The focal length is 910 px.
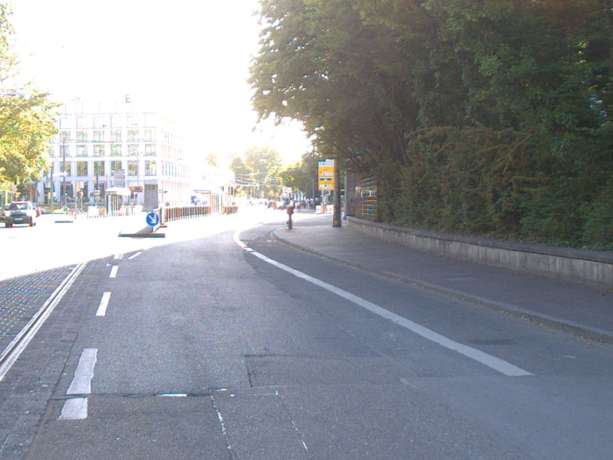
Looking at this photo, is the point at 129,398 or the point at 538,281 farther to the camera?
the point at 538,281

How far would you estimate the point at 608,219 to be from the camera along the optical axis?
1768cm

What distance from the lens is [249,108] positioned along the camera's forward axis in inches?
1498

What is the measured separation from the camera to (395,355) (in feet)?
31.4

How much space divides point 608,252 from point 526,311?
129 inches

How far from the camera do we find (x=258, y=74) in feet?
109

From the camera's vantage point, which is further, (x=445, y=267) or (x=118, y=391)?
(x=445, y=267)

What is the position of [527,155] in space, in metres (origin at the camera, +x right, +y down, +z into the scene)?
(4.83, -1.56, 20.37)

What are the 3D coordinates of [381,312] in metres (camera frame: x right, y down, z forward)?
(1.06, 1.13, 13.13)

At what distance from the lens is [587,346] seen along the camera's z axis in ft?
34.2

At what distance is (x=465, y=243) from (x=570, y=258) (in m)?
6.28

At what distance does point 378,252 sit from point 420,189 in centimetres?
564

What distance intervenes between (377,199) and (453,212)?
14102mm

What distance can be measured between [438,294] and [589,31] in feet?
16.0

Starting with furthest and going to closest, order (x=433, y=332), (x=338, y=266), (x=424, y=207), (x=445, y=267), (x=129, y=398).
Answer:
(x=424, y=207) → (x=338, y=266) → (x=445, y=267) → (x=433, y=332) → (x=129, y=398)

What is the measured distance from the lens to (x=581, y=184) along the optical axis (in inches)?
768

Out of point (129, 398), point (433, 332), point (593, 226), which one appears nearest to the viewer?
point (129, 398)

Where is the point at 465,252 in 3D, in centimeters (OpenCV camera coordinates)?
(395, 53, 2317)

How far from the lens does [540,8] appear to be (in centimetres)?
1674

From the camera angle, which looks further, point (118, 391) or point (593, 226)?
point (593, 226)

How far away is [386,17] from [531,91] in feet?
12.2

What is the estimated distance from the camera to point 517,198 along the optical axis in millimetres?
20470

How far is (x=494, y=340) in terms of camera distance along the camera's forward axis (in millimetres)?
11003
